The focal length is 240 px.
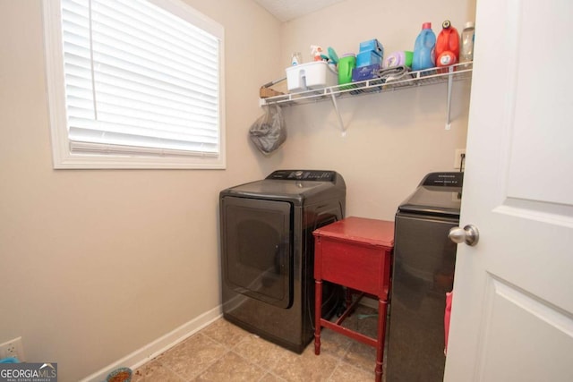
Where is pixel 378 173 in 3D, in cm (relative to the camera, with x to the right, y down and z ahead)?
(71, -14, 186)

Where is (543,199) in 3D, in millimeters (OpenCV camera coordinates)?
(564, 20, 527)

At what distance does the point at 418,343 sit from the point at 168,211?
4.93 ft

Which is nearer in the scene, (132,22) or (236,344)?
(132,22)

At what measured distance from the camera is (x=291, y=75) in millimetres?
1767

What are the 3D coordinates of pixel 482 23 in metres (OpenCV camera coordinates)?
(0.53, -0.45, 0.65)

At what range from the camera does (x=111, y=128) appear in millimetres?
1240

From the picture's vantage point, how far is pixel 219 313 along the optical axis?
188 cm

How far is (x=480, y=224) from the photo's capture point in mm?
667

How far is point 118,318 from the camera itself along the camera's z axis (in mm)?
1316

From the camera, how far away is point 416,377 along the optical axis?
42.7 inches

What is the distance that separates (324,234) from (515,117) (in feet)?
3.15

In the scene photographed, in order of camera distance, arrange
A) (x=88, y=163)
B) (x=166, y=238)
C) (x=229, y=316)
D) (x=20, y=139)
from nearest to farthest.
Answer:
(x=20, y=139) → (x=88, y=163) → (x=166, y=238) → (x=229, y=316)

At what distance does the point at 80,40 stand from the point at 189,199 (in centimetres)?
96

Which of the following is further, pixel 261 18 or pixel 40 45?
pixel 261 18

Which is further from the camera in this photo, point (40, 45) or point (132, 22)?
point (132, 22)

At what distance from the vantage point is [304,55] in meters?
2.15

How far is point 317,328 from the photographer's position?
147 cm

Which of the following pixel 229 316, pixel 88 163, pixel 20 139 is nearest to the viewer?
pixel 20 139

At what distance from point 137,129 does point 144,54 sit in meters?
0.43

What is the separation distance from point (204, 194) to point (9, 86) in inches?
40.2

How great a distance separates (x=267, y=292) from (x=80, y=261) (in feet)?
3.33

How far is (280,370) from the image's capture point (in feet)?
4.49
